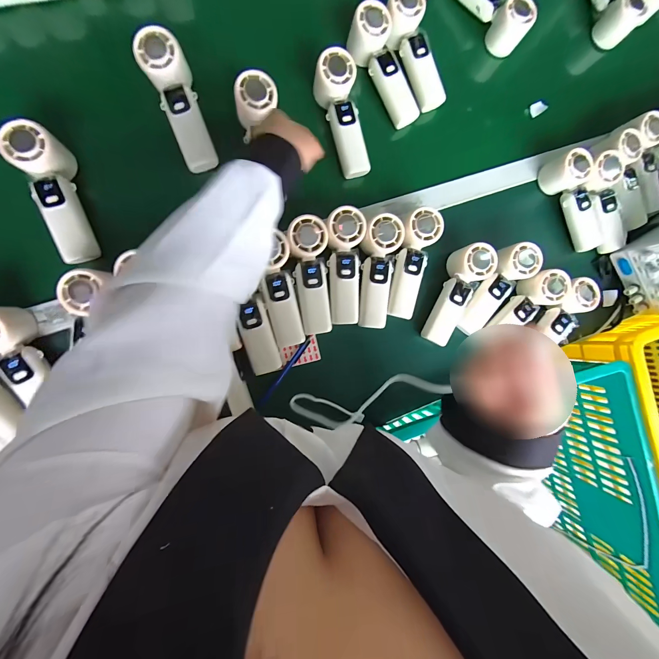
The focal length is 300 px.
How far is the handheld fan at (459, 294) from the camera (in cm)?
47.5
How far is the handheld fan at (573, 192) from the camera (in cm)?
51.6
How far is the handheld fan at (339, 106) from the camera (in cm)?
46.0
